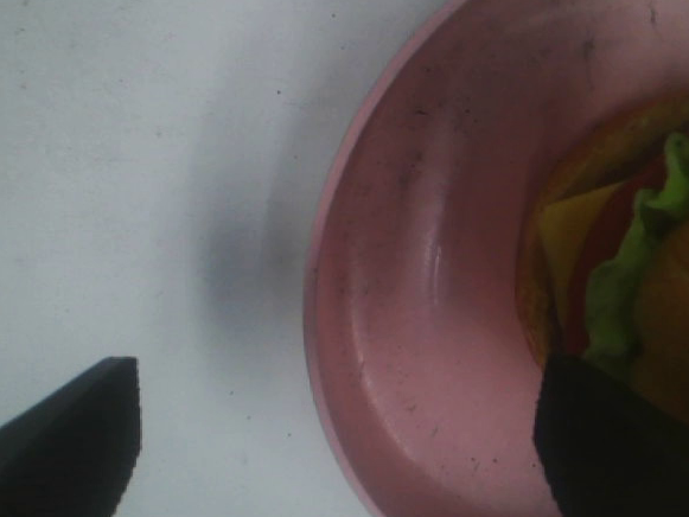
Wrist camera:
[request] How far into the scene is point (523, 32), counting from the camera (meters)?
[reply] 0.167 meters or so.
[request] Give the depth of the round pink plate @ (412, 316) relative to the camera. In meters, please.
[reply] About 0.187 meters from the camera.
[request] Guess how far the burger @ (655, 257) is from the lens. In meters, please.
[reply] Looks like 0.122 meters.
[request] Tell me: point (243, 452) or point (356, 145), which is nearer the camera?
[reply] That's point (356, 145).
